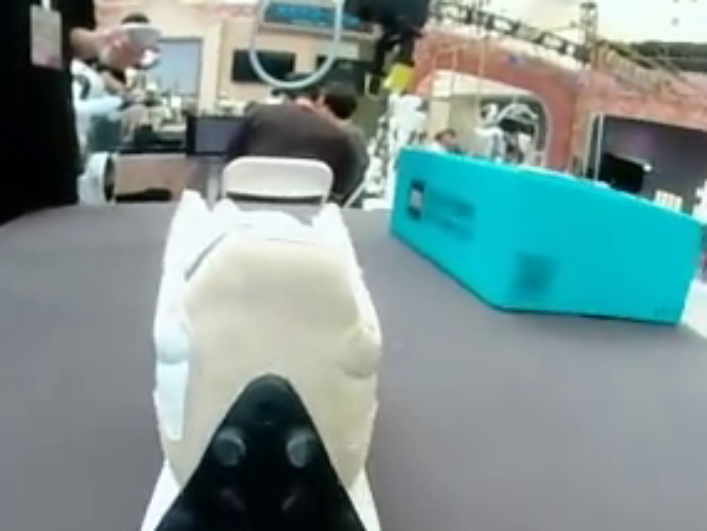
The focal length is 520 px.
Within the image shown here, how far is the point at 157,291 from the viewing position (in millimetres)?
458

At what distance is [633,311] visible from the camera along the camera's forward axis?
0.57 m

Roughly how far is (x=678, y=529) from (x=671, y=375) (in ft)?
0.81

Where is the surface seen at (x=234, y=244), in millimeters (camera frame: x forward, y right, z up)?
(144, -33, 7)

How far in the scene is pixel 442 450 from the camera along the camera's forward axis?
261mm

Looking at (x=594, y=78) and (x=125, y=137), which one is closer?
(x=125, y=137)

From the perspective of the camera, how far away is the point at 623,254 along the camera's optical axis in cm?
54.0

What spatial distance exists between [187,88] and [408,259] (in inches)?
240.36

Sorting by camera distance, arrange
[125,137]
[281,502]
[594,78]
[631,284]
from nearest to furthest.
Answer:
1. [281,502]
2. [631,284]
3. [125,137]
4. [594,78]

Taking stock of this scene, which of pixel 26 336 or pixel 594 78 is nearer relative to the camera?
pixel 26 336

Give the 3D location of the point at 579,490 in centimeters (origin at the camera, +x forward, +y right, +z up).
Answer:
(23.8, 12.2, -11.0)

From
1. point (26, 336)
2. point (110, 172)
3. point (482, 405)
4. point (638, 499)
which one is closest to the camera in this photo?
point (638, 499)

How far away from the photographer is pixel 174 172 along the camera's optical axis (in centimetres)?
258.8

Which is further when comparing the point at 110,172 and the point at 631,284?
the point at 110,172

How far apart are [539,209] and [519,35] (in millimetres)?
5870

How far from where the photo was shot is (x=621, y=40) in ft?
17.71

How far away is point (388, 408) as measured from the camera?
0.974 ft

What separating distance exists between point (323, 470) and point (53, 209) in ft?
3.14

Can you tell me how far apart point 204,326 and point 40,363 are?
0.767ft

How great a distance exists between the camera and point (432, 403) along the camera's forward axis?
1.021ft

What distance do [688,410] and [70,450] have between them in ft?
1.44

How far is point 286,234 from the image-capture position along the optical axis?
149 millimetres

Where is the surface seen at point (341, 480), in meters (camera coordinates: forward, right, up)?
(0.152, -0.003, -0.066)
